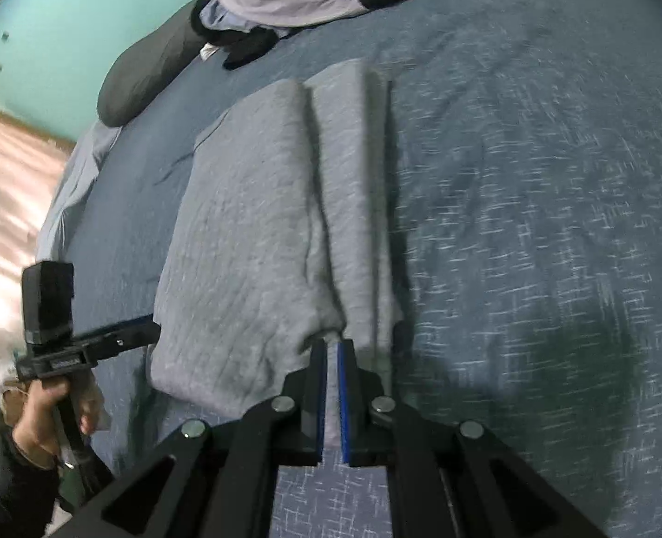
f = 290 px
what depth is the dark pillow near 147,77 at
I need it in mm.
639
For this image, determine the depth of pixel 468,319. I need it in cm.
14.4
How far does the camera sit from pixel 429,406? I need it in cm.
13.8
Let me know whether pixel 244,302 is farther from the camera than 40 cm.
No.
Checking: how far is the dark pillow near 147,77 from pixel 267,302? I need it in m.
0.993
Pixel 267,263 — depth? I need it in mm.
159
